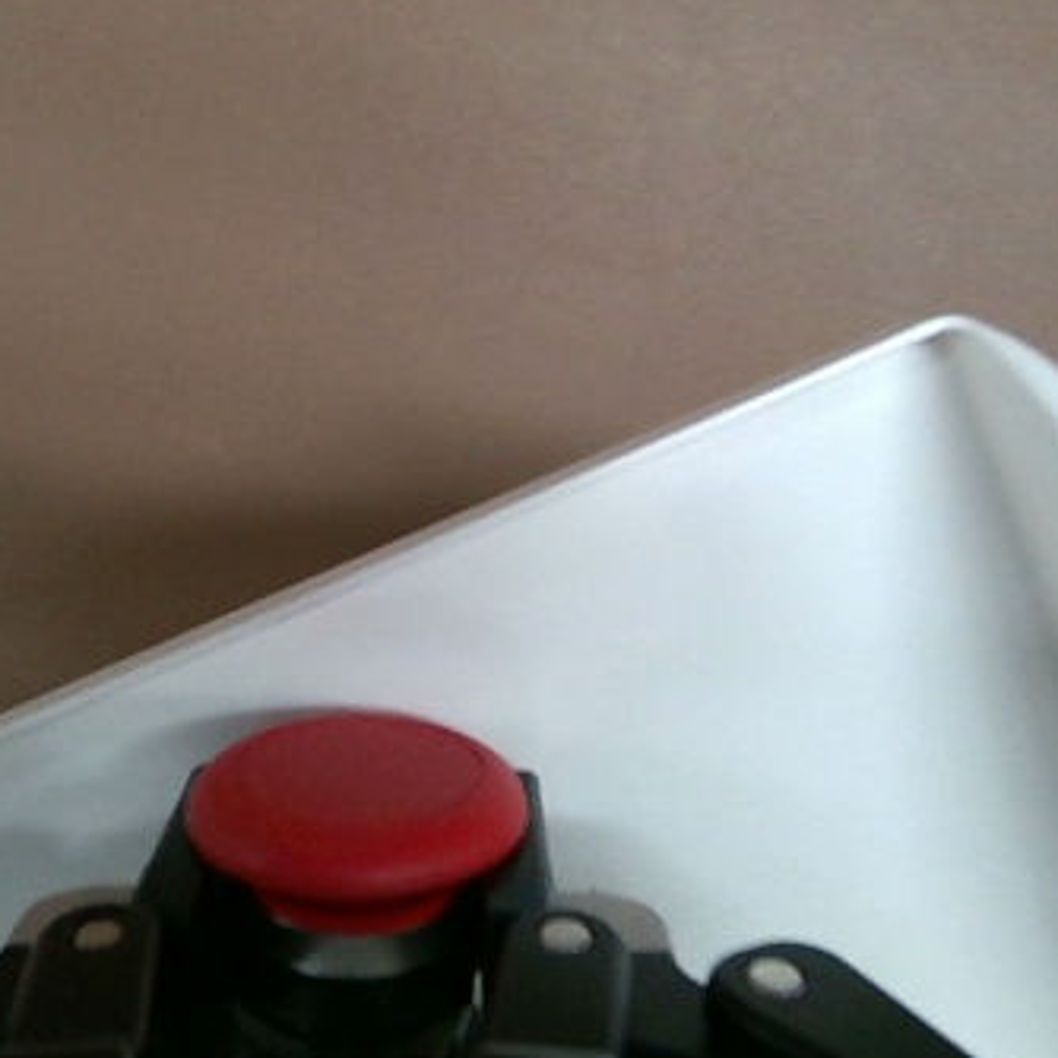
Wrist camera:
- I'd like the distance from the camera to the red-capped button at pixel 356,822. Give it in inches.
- 5.2 inches
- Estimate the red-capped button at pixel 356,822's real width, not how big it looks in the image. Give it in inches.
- 1.5 inches
